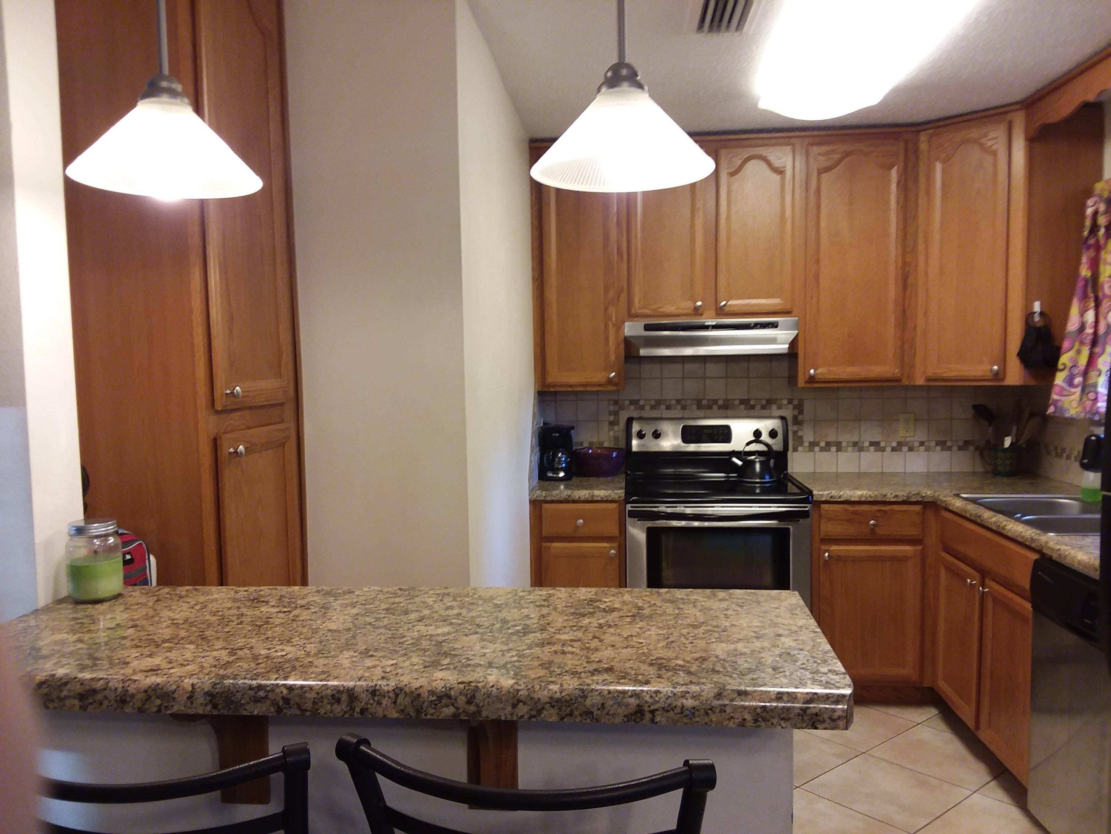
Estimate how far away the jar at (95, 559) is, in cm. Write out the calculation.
Edges: (95, 517), (95, 601)
Actual span ≈ 14.3 cm
Span in pixels = 601 - 517 = 84 px
Focal length ≈ 870 px
Depth = focal length · actual span / span in pixels = 870 · 14.3 / 84 = 148.1 cm
